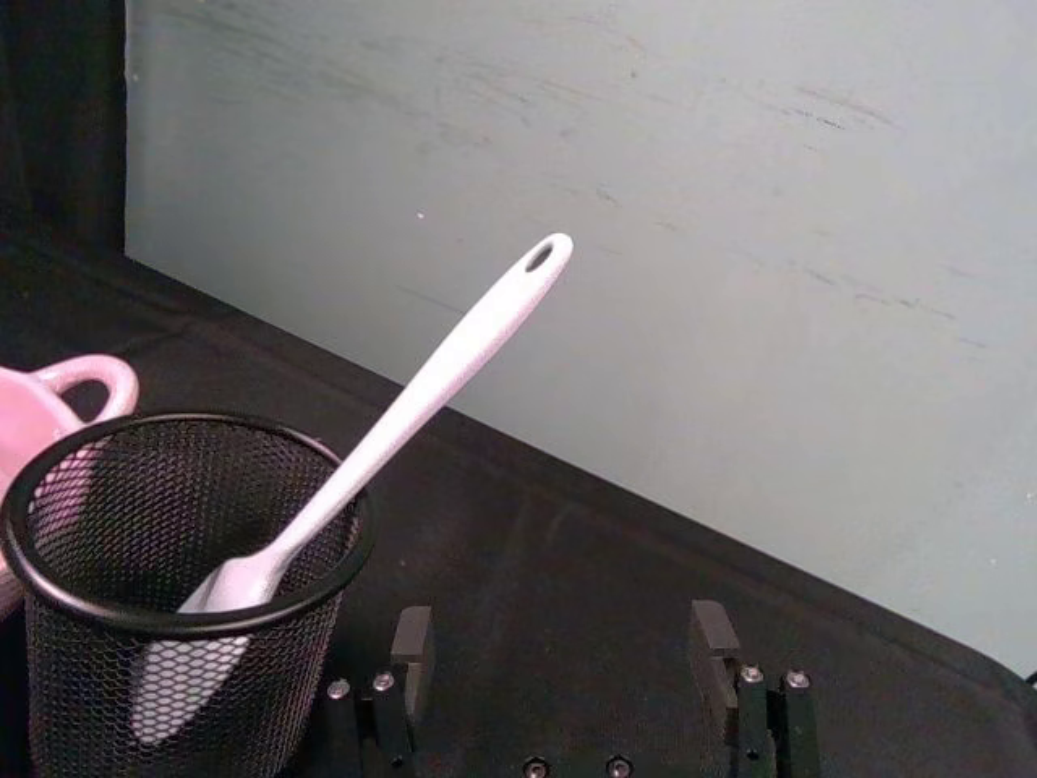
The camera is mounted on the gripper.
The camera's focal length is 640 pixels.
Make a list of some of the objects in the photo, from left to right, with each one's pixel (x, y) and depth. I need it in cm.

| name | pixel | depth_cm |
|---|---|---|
| black mesh cup | [107, 532] | 19.1 |
| white spatula | [177, 678] | 14.5 |

